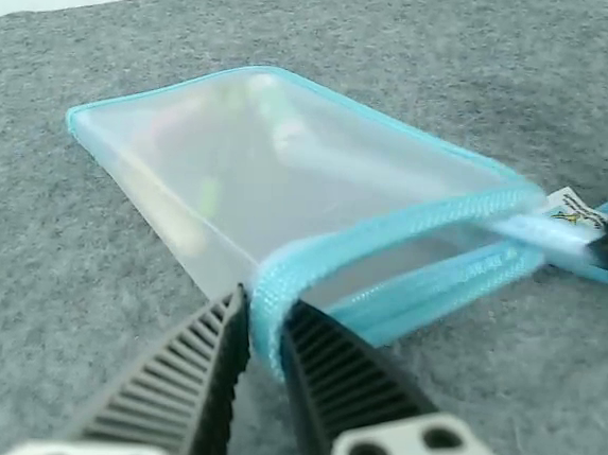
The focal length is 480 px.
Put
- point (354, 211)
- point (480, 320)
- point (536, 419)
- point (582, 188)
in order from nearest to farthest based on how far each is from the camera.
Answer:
1. point (536, 419)
2. point (480, 320)
3. point (354, 211)
4. point (582, 188)

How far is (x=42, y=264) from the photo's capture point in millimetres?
229

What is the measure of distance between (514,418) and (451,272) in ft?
0.216

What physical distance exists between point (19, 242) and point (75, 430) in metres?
0.192

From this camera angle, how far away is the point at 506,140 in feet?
0.898

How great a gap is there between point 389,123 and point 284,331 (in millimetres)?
184

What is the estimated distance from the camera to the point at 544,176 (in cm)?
25.5

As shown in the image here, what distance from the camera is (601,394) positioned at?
0.600ft

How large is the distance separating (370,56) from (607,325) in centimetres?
22.1

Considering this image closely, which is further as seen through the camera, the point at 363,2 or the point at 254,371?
the point at 363,2

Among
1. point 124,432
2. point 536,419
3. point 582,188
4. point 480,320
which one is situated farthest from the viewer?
point 582,188

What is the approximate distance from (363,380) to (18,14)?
0.427 m

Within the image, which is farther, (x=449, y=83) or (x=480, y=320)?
(x=449, y=83)

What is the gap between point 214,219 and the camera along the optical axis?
22.7cm

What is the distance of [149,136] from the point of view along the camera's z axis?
0.261m

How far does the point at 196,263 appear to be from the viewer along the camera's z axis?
22.2 cm

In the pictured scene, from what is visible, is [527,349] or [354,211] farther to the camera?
[354,211]

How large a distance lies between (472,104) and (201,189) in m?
0.176

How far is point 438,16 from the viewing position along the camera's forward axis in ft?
1.190

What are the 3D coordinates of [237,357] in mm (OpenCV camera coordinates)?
(-15, 30, 111)

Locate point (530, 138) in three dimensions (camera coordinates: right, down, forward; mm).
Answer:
(129, -51, 274)

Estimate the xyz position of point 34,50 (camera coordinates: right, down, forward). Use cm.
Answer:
(-19.7, -13.0, 34.8)

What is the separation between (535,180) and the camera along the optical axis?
0.832 ft
